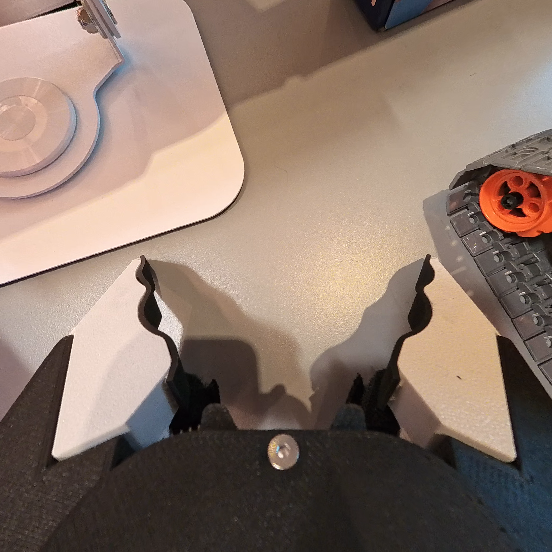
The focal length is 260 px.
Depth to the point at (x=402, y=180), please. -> The point at (x=402, y=180) sits about 14.6 cm away.
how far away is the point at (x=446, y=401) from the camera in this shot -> About 6.0 cm.
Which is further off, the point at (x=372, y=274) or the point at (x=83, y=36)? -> The point at (x=83, y=36) is the more distant one.
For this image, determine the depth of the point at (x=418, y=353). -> About 7.2 cm.
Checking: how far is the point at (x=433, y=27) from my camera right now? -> 16.3 cm or so.
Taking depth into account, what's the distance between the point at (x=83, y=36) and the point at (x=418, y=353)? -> It comes to 25.4 cm.
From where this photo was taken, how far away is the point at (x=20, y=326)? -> It's roughly 14.2 cm from the lens.
